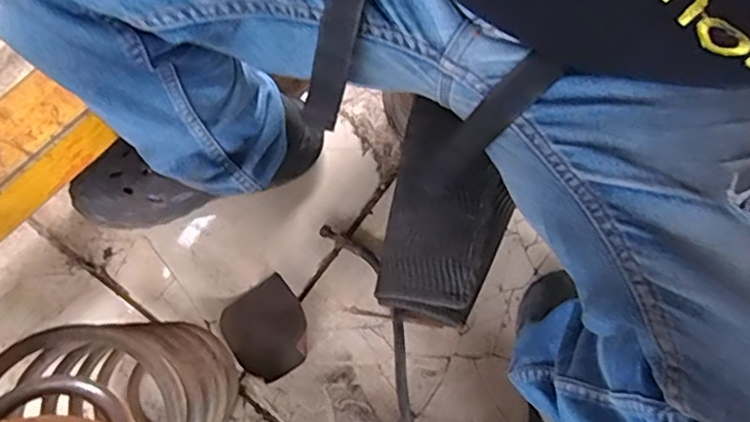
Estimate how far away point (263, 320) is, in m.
0.679
